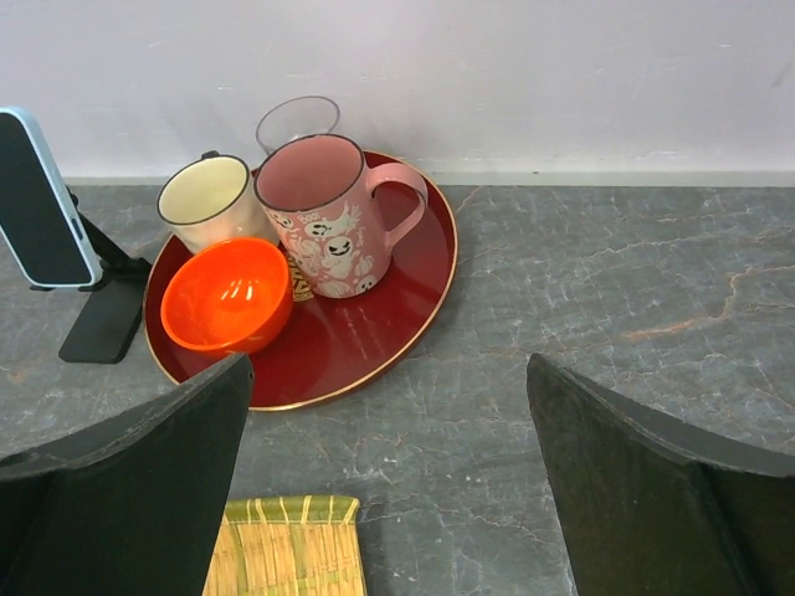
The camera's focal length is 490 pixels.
- The orange bowl near <227, 301> - right of the hand or not?
- Nope.
- if the hand moves 470 mm straight ahead, does it still fall short of the orange bowl near <227, 301>
- Nope.
- Robot self-check: advance 370 mm in gripper direction; still short of the black stand near <101, 335>?
- Nope.
- remaining gripper advance to the red tray near <336, 344> (millimetres)?
- 158 mm.
- Sideways, where's the phone near <42, 229> compared to the fingertips (millimetres)?
- Left by 292 mm.
- How far ahead, along the approach direction, is the phone near <42, 229> from the gripper fingers (millimetres)?
- 227 mm.
